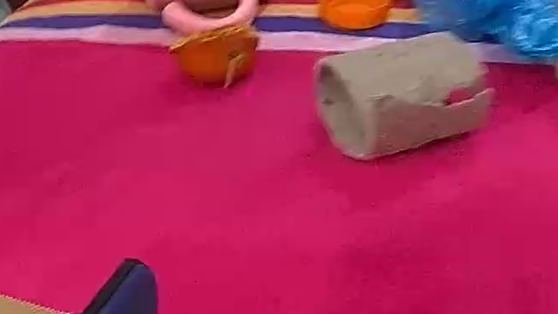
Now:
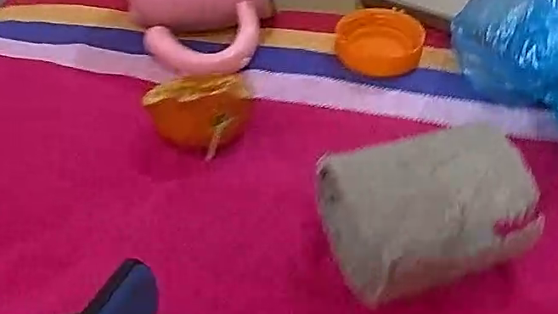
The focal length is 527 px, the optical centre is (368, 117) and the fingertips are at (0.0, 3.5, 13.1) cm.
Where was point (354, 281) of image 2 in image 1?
[349, 145]
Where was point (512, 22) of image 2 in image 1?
out of view
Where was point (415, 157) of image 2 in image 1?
[388, 50]
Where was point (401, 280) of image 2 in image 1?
[385, 132]
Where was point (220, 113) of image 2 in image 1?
[234, 49]
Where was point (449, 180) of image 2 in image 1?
[415, 62]
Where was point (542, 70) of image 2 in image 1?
[485, 2]
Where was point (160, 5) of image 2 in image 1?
out of view
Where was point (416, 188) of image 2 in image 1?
[391, 68]
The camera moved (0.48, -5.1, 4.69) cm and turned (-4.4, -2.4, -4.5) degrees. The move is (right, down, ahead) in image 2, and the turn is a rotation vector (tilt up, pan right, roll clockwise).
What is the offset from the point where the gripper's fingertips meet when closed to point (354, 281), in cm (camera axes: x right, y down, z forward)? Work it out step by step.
Match in image 1: (349, 145)
Lens distortion: small
Corrected for the turn = (349, 145) rotated by (4.4, 2.4, 4.5) degrees = (371, 104)
Shift in y = 104 - 281 = -177 px
Pixels from centre = 104 - 117 = -13 px
Depth = (focal length · move down - pixels from centre · move ahead) / shift = (527 · (-5.1) - (-13) · 4.69) / (-177) = (-2687.7 - (-60.97)) / (-177) = -2626.73 / (-177) = 14.8 cm
Right of the camera ≈ -0.4 cm
Down from the camera ≈ 4.8 cm
Offset = (right, down, depth) - fingertips = (-0.4, 4.8, 14.8) - (0.0, 3.5, 13.1) = (-0.4, 1.3, 1.7) cm
Is that point where the fingertips would close? maybe
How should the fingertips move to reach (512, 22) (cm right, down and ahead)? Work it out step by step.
Match in image 1: out of view, so can't triangulate
Depth by eye ≈ 18.9 cm
Right of the camera ≈ 5.4 cm
Down from the camera ≈ -3.6 cm
Offset = (right, down, depth) - fingertips = (5.4, -3.6, 18.9) - (0.0, 3.5, 13.1) = (5.4, -7.1, 5.8) cm
Is that point where the fingertips would close? no
